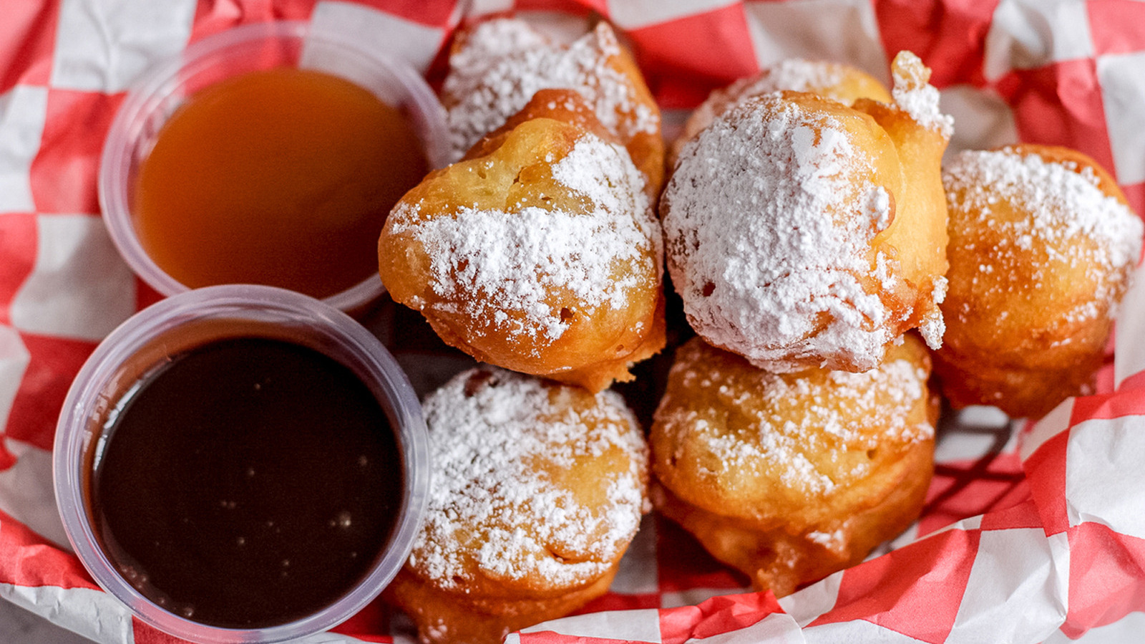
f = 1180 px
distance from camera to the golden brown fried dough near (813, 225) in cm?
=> 17.3 cm.
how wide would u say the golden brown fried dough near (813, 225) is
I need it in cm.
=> Somewhere near 4.9 cm.
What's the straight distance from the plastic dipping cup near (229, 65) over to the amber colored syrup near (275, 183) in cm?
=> It's about 3.0 cm.
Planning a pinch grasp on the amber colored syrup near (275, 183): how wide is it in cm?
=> About 5.5 cm.
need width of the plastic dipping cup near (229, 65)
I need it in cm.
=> 6.3 cm
